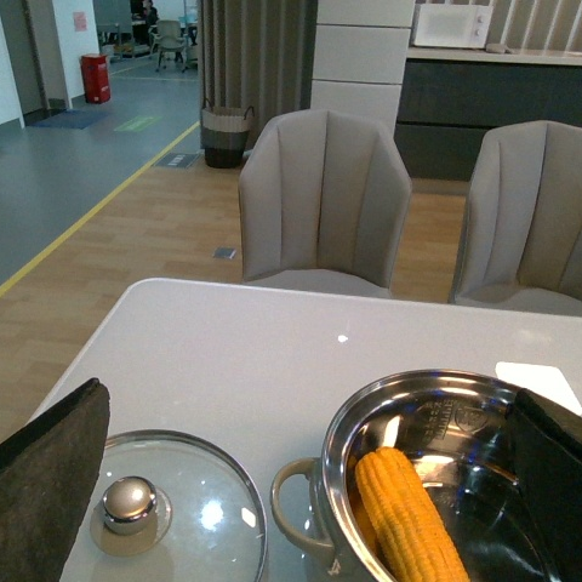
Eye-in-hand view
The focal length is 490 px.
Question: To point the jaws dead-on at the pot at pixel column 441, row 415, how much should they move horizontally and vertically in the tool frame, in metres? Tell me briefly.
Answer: Go 0.153 metres to the right and 0.239 metres down.

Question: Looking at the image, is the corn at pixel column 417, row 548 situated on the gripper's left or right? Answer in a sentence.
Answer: Relative to the end effector, the corn at pixel column 417, row 548 falls on the right.

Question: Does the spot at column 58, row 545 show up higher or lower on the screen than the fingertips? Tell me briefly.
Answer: The spot at column 58, row 545 is lower in the image.

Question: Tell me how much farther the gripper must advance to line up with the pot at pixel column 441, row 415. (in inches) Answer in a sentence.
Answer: The pot at pixel column 441, row 415 lies ahead of the gripper tips, along the gripper axis, by 9.7 inches.

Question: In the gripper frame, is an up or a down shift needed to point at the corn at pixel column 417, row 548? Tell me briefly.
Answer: Shift down.

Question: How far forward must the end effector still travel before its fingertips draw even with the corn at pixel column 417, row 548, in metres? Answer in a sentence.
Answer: Depth-wise, along the approach, the corn at pixel column 417, row 548 lies in front of the fingers by 0.119 metres.

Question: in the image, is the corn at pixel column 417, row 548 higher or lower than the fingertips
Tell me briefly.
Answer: In the image, the corn at pixel column 417, row 548 appears lower than the fingertips.

